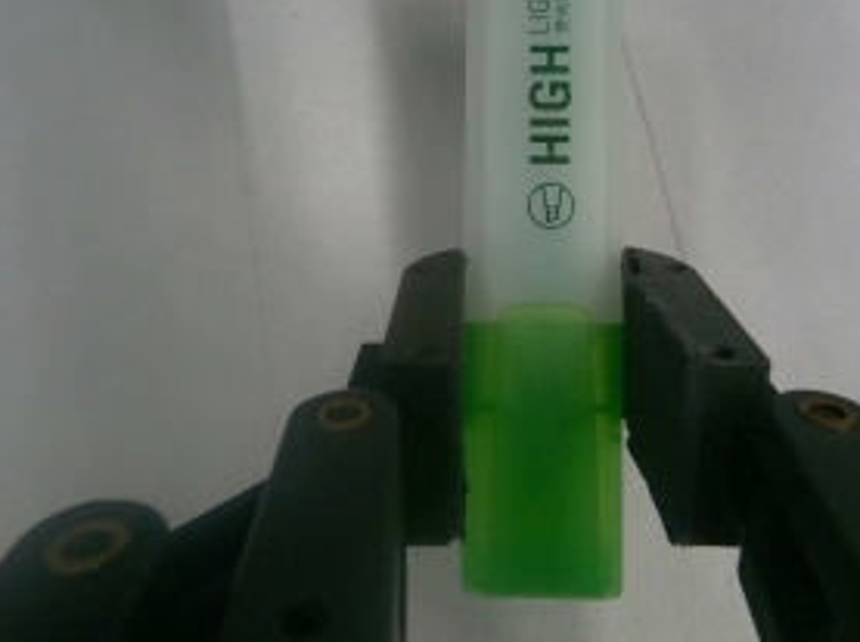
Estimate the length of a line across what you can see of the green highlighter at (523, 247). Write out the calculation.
Actual span: about 1.9 cm
Opposite edges: (466, 247), (618, 248)
Apparent span = sqrt((618 - 466)^2 + (248 - 247)^2) = 152 px
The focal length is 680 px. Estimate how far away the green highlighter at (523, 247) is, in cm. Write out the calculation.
Distance from the camera = focal length * actual span / apparent span = 680 * 1.9 / 152 = 8.5 cm
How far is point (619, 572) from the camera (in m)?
0.08
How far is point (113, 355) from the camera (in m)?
0.13
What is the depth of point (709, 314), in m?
0.08
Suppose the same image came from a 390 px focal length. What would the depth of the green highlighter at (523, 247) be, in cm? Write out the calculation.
Distance from the camera = focal length * actual span / apparent span = 390 * 1.9 / 152 = 4.9 cm
